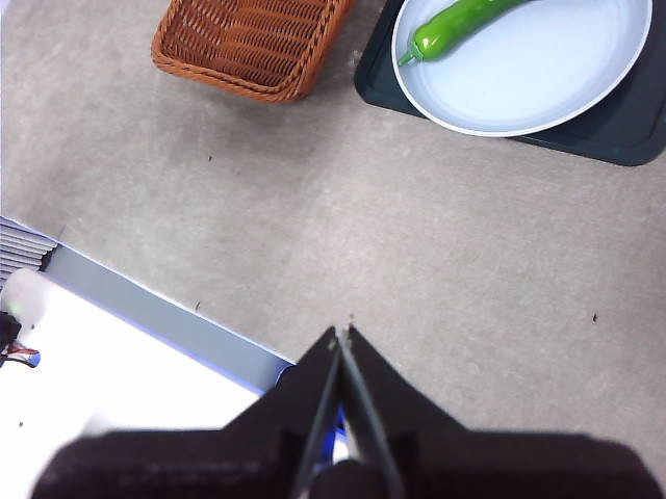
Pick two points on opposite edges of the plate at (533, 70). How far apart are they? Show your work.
True span ≈ 18.1 cm
Edges: (393, 68), (631, 68)
Span in pixels = 631 − 393 = 238 px
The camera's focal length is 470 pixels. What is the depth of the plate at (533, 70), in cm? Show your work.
Depth = focal length × true span ÷ span in pixels = 470 × 18.1 ÷ 238 = 35.7 cm
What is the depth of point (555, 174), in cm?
37.3
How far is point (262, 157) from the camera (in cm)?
47.7
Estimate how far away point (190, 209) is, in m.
0.495
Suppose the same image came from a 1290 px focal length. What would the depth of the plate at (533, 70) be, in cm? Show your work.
Depth = focal length × true span ÷ span in pixels = 1290 × 18.1 ÷ 238 = 98.1 cm
